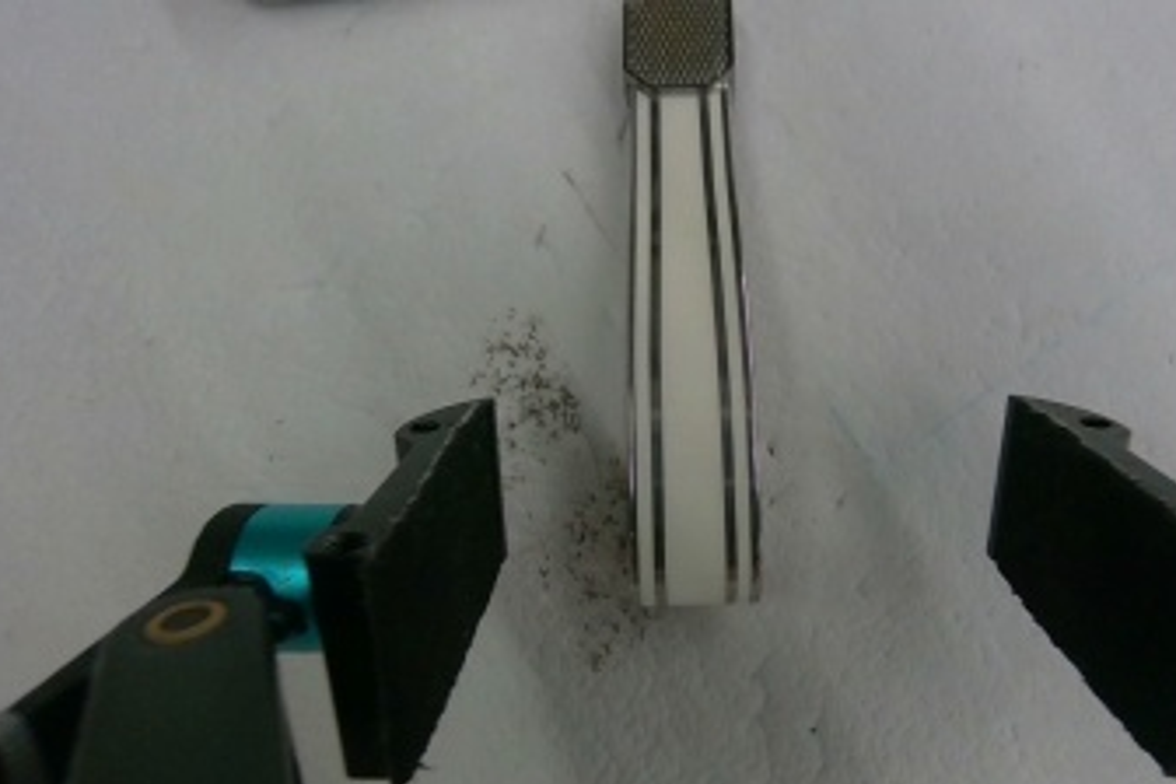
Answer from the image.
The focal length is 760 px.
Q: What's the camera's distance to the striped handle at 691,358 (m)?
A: 0.101 metres, roughly.
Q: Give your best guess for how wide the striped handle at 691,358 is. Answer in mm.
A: Probably around 15 millimetres.
